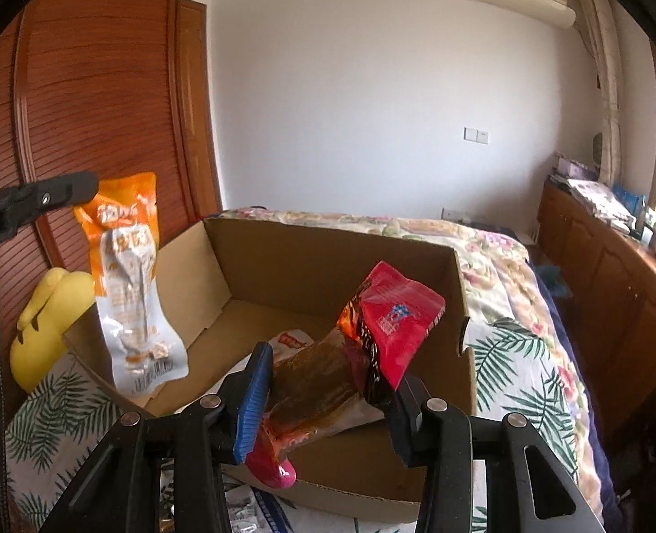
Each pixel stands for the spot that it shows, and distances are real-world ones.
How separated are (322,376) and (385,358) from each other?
31 mm

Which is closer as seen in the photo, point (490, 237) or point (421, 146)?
point (490, 237)

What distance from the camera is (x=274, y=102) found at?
172.6 cm

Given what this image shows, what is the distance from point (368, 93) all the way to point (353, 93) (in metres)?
0.10

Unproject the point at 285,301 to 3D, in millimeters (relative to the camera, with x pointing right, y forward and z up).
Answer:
(-55, 357, -45)

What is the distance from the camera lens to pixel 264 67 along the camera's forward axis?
158.9 cm

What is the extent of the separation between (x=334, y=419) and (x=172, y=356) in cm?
13.4

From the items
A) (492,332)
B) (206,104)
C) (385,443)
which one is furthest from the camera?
(206,104)

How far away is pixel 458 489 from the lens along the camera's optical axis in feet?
0.13

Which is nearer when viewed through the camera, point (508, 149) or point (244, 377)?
point (244, 377)

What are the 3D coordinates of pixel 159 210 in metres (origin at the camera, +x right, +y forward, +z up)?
(-0.686, 0.977, 0.237)

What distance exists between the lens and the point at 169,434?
0.06 metres

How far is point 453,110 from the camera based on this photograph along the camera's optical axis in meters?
1.48

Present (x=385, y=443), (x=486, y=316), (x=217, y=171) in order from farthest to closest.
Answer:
(x=217, y=171) → (x=486, y=316) → (x=385, y=443)

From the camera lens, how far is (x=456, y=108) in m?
1.46

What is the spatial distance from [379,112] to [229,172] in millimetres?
1269

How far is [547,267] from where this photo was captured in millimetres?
1304

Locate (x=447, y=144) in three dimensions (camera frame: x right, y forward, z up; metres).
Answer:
(0.795, 1.612, 0.818)

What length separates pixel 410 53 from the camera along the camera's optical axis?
52.79 inches

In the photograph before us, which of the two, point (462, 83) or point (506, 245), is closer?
point (506, 245)

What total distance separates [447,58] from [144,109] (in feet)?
5.61

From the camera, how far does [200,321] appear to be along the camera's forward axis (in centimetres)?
32.7

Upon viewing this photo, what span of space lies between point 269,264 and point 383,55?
5.817 feet
